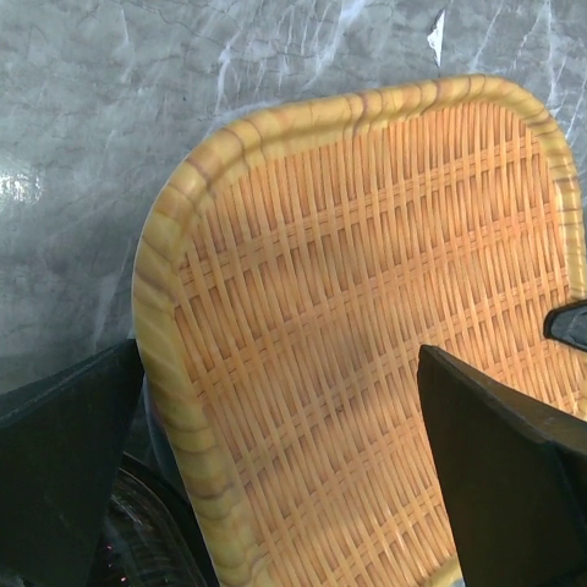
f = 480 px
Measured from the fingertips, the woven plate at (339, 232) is 5cm away.
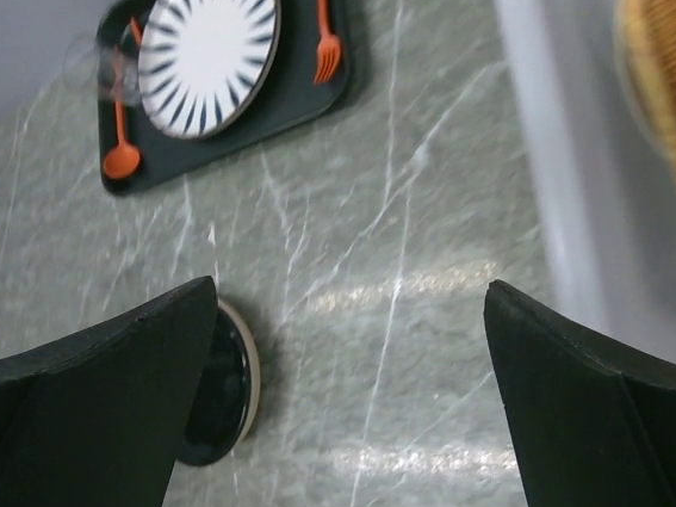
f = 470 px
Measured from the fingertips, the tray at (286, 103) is 33cm away.
